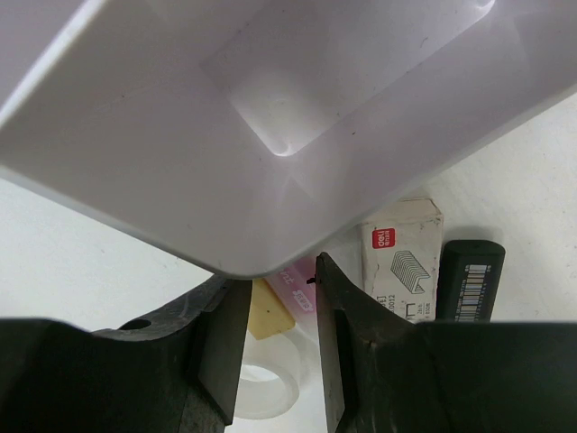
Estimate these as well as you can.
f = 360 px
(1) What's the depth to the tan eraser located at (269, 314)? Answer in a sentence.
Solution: The camera sees the tan eraser located at (269, 314) at a depth of 164 millimetres.
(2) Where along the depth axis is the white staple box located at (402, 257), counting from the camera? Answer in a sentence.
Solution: The white staple box located at (402, 257) sits 138 millimetres from the camera.
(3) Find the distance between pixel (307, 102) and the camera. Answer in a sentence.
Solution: Seen from the camera, pixel (307, 102) lies at a depth of 124 millimetres.
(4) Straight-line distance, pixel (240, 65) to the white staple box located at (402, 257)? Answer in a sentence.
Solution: The direct distance between pixel (240, 65) and the white staple box located at (402, 257) works out to 92 millimetres.
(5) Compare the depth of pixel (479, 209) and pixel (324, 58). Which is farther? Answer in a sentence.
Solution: In this photo, of pixel (479, 209) and pixel (324, 58), the more distant one is pixel (479, 209).
